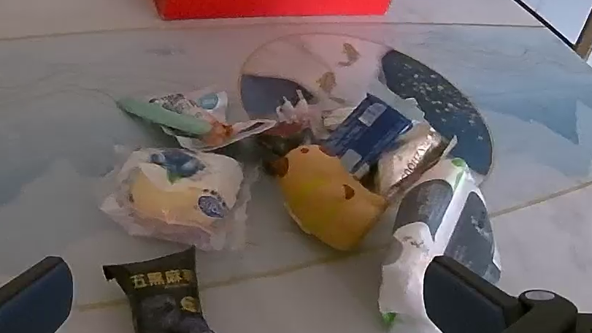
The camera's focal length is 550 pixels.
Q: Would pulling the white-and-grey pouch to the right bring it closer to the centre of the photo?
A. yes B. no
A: B
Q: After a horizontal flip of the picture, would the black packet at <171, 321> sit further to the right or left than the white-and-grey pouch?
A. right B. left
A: A
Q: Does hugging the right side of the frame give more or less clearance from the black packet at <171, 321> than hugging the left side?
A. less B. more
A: B
